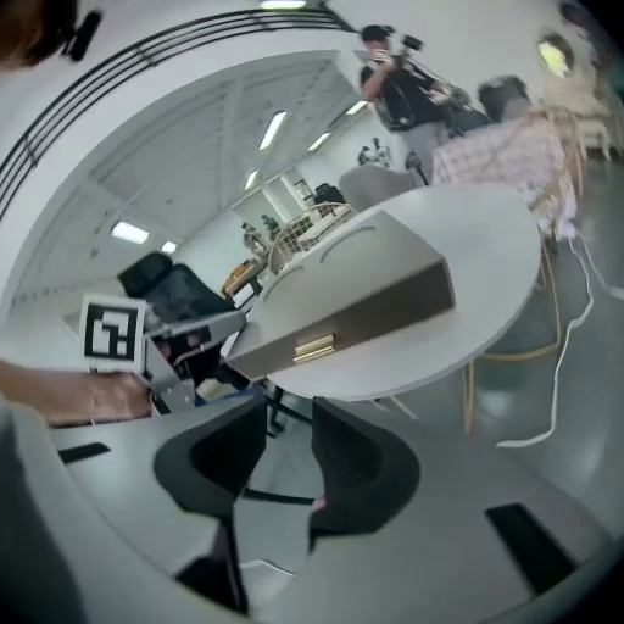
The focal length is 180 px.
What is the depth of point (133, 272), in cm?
79.4
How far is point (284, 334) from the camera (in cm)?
16.8
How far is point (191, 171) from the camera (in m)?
2.707
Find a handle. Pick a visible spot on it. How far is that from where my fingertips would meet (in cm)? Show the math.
Where the fingertips would meet: at (279, 395), depth ≈ 10.7 cm
Handle: at (315, 346), depth ≈ 16.3 cm
Forward = object depth - fingertip depth = 16.3 - 10.7 = 5.6 cm
Right of the fingertips ≈ 2.9 cm
Down from the fingertips ≈ -1.9 cm
Distance = √(forward² + right² + down²) = √(5.6² + 2.9² + (-1.9)²) = 6.6 cm
